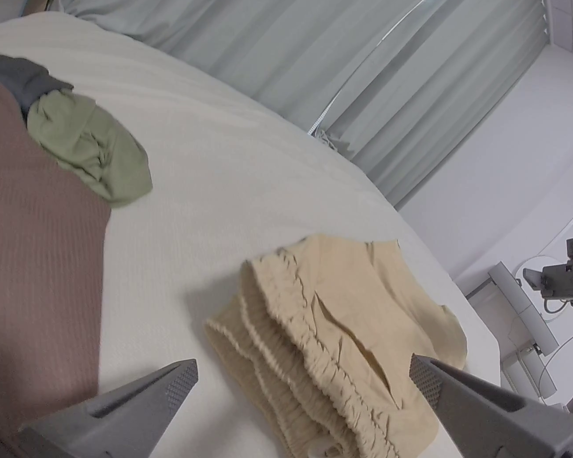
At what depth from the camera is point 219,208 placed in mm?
238

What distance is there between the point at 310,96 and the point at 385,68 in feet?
1.646

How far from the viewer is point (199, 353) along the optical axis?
12.2 cm

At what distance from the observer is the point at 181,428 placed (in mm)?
85

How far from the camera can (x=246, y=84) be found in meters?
1.019

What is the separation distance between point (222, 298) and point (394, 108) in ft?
5.390

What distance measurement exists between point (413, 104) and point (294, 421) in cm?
181.8

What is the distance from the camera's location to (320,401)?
0.098 m

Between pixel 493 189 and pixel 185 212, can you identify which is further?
pixel 493 189

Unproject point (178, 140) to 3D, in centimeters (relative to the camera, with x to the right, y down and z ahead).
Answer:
(-14.7, -12.2, 28.7)

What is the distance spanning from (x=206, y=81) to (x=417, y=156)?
169.5cm

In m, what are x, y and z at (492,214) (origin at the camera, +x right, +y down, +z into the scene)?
(1.762, -0.162, 1.527)

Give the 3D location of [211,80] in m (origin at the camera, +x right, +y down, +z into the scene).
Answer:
(-0.304, -0.601, 0.817)

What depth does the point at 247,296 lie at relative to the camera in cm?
11.8

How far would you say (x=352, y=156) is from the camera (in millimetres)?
1579

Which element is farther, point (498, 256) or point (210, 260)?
point (498, 256)

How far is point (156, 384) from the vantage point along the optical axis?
0.194ft

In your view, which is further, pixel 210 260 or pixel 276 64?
pixel 276 64

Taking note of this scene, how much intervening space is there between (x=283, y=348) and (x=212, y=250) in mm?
110

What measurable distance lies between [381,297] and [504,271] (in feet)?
7.585

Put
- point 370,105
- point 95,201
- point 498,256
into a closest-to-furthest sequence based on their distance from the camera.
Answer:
1. point 95,201
2. point 370,105
3. point 498,256

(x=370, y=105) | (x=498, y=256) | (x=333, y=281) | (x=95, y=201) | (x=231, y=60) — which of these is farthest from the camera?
(x=498, y=256)

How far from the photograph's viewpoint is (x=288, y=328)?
106 mm
